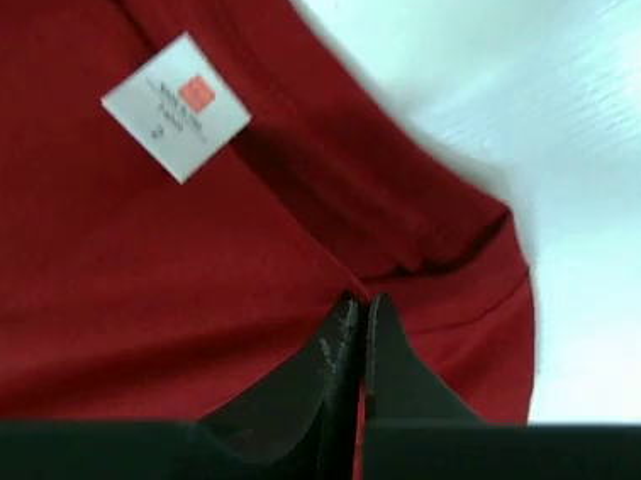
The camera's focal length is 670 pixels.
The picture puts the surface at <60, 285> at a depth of 202 mm.
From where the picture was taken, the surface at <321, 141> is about 176 mm away.
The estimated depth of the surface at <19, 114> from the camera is 179 mm.
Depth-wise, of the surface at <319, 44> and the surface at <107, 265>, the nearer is the surface at <319, 44>.
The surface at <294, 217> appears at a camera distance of 188 mm.
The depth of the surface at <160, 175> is 185 mm.
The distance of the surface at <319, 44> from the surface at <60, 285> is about 104 mm.
